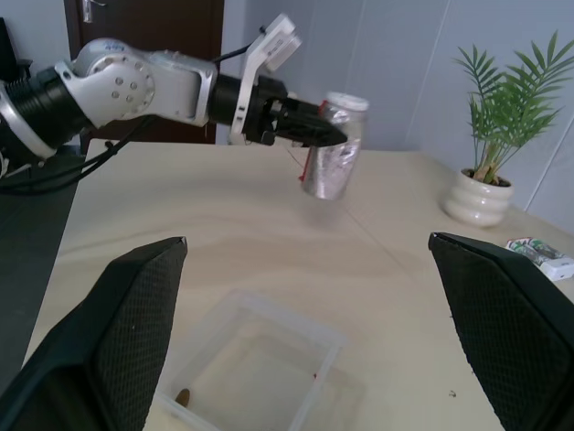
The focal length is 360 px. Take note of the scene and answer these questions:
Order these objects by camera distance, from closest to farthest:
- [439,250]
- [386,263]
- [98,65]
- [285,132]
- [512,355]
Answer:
[512,355]
[439,250]
[98,65]
[285,132]
[386,263]

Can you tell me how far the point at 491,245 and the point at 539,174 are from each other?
744 millimetres

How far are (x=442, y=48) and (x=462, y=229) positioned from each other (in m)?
0.510

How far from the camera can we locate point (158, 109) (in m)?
0.330

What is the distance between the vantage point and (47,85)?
285 mm

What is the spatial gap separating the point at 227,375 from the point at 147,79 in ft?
0.835

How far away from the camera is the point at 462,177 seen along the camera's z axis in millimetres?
601

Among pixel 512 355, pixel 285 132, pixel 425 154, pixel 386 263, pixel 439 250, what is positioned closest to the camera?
pixel 512 355

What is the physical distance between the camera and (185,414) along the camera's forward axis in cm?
24.6

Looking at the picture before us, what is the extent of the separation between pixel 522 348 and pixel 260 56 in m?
0.316

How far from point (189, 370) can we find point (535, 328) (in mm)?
268

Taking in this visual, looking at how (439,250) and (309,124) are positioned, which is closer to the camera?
(439,250)

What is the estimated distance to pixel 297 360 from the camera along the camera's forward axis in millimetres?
306

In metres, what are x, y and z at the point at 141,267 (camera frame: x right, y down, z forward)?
(-0.030, 0.011, 0.073)

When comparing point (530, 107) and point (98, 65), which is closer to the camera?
point (98, 65)

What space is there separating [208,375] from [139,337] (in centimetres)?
23.5

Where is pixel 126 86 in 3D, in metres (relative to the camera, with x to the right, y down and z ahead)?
(-0.134, -0.108, 0.299)

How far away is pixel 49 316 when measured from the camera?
0.301 meters

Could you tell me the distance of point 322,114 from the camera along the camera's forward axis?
1.204 feet

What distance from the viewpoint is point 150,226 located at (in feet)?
1.469

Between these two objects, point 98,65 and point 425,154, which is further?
point 425,154

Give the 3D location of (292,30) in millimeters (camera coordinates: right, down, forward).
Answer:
(5, -165, 319)

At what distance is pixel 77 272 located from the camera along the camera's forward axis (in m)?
0.355
